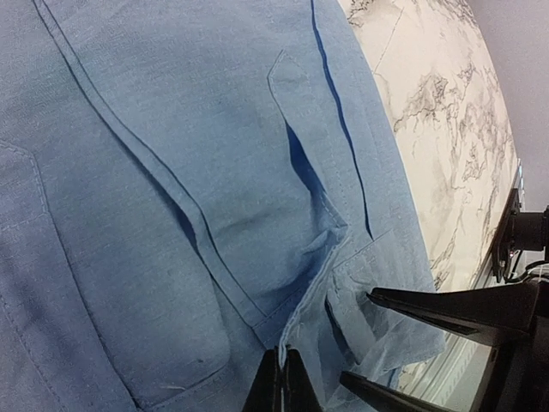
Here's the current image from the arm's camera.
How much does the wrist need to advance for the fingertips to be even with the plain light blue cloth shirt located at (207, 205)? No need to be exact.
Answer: 3cm
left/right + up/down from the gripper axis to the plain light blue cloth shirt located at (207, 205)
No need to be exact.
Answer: 3cm to the left and 5cm up
